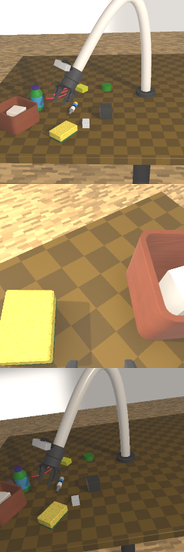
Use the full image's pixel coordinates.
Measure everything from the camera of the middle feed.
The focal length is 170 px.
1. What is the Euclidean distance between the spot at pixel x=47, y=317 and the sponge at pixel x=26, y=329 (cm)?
Going straight from the spot at pixel x=47, y=317 to the sponge at pixel x=26, y=329 covers 2.6 cm.
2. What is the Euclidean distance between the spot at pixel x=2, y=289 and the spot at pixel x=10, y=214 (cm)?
Going straight from the spot at pixel x=2, y=289 to the spot at pixel x=10, y=214 covers 162.6 cm.
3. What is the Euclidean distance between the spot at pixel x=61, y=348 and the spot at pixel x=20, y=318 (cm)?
Going straight from the spot at pixel x=61, y=348 to the spot at pixel x=20, y=318 covers 6.3 cm.
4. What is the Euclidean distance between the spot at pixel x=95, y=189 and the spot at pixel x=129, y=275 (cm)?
Going straight from the spot at pixel x=95, y=189 to the spot at pixel x=129, y=275 covers 196.2 cm.
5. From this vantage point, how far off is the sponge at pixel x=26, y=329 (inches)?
The z-distance from the camera to the sponge at pixel x=26, y=329 is 7.3 in.
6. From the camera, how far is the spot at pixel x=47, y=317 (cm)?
From where the picture was taken, the spot at pixel x=47, y=317 is about 19.7 cm away.
